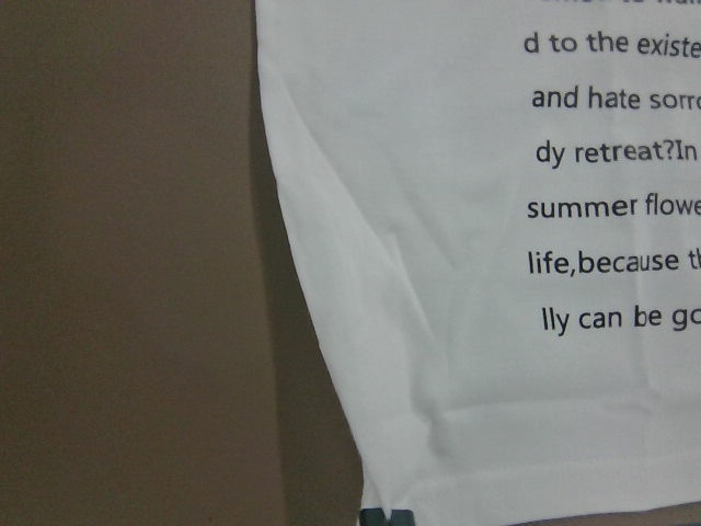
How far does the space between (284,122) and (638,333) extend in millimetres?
166

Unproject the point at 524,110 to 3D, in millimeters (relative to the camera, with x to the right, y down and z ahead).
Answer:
(70, -63, 207)

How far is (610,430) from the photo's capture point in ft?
0.680

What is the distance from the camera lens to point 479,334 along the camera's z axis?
201 mm

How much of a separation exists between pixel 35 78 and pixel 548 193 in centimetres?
20.0

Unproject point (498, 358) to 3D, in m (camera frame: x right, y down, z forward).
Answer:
(0.059, 0.037, 0.202)

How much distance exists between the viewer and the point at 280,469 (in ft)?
0.633

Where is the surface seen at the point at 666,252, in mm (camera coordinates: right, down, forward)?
(132, -6, 212)

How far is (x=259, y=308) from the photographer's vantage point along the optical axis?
193 mm

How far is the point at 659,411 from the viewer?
210 mm

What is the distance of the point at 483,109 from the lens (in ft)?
0.673

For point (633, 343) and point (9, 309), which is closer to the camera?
point (9, 309)

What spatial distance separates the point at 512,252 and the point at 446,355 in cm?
4.9

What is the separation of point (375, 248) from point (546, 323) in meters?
0.076

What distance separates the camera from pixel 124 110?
188 millimetres

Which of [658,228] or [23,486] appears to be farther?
[658,228]

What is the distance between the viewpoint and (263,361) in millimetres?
193

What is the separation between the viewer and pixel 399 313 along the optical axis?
0.194 metres

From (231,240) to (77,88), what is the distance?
7.9 cm

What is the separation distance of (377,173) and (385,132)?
0.017 metres
